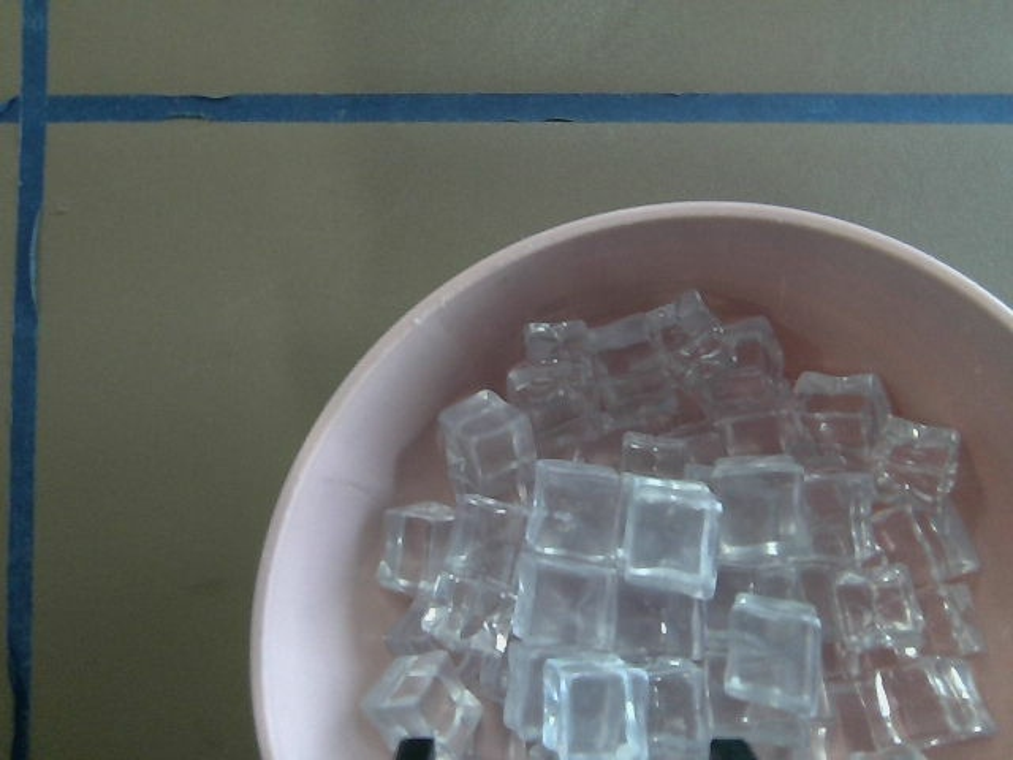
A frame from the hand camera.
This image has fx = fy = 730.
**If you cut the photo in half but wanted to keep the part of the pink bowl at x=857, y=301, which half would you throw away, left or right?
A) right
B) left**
B) left

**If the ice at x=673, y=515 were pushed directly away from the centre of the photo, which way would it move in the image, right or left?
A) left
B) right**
B) right

